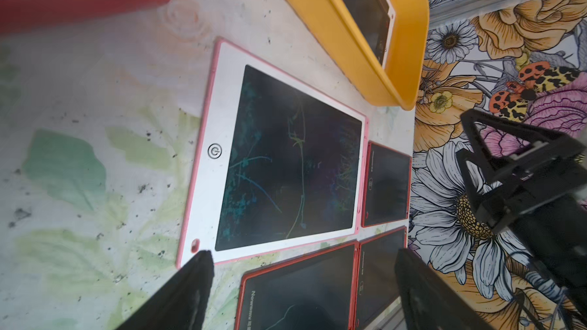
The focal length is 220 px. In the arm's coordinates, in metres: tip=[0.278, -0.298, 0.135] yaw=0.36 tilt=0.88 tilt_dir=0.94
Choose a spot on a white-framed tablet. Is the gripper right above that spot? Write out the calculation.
White-framed tablet: at (278, 171)
Going straight down, the gripper lands at: (196, 198)
Error right in the image ≈ 0.087 m
Error up in the image ≈ 0.011 m
Image right, in the arm's axes = (cos(yaw), sin(yaw)) = (cos(0.36), sin(0.36)) = (0.936, 0.352)
Image up, in the arm's axes = (-sin(yaw), cos(yaw)) = (-0.352, 0.936)
Move = error right * image right + error up * image up = 0.087 * (0.936, 0.352) + 0.011 * (-0.352, 0.936) = (0.078, 0.041) m
New position = tip + move = (0.278, -0.298) + (0.078, 0.041) = (0.356, -0.257) m
Length of the move = sqrt(0.078^2 + 0.041^2) = 0.088 m
Lined up (within 0.02 m)? 0.088 >= 0.02, so no
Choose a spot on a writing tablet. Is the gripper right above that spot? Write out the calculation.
Writing tablet: at (378, 291)
Going straight down, the gripper lands at: (196, 198)
Error right in the image ≈ 0.326 m
Error up in the image ≈ -0.237 m
Image right, in the arm's axes = (cos(yaw), sin(yaw)) = (cos(0.36), sin(0.36)) = (0.936, 0.352)
Image up, in the arm's axes = (-sin(yaw), cos(yaw)) = (-0.352, 0.936)
Move = error right * image right + error up * image up = 0.326 * (0.936, 0.352) + (-0.237) * (-0.352, 0.936) = (0.389, -0.107) m
New position = tip + move = (0.278, -0.298) + (0.389, -0.107) = (0.667, -0.405) m
Length of the move = sqrt(0.389^2 + (-0.107)^2) = 0.403 m
Lined up (within 0.02 m)? 0.403 >= 0.02, so no
